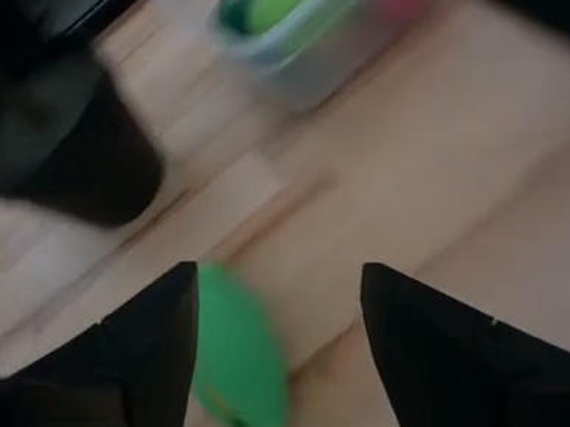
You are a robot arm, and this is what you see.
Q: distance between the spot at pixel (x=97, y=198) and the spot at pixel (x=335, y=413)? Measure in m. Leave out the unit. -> 0.194
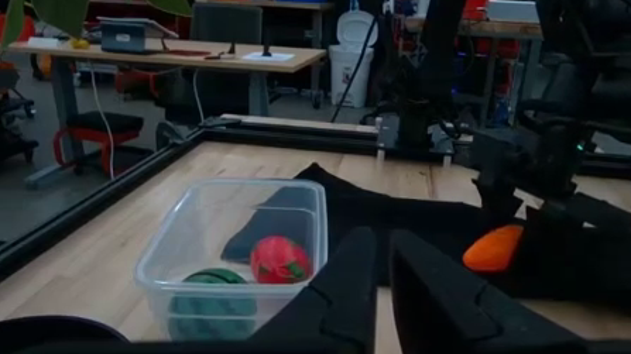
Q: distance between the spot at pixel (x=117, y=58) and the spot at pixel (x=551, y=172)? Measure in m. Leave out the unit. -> 2.207
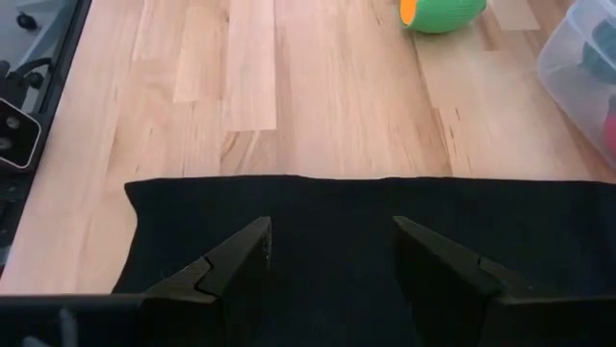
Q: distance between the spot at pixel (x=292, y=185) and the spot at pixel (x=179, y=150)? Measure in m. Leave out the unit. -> 0.103
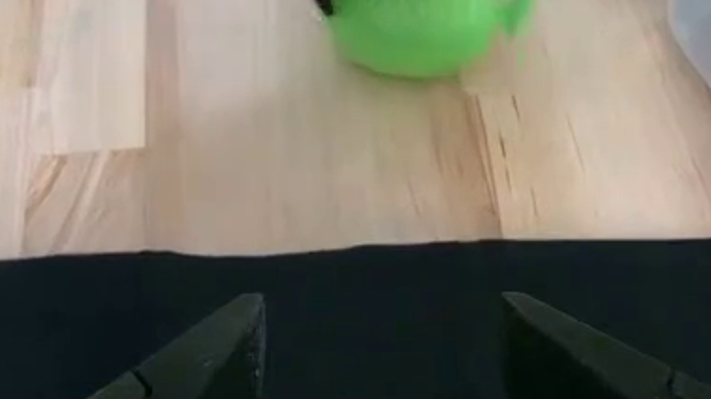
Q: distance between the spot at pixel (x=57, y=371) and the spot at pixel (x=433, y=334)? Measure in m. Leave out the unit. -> 0.125
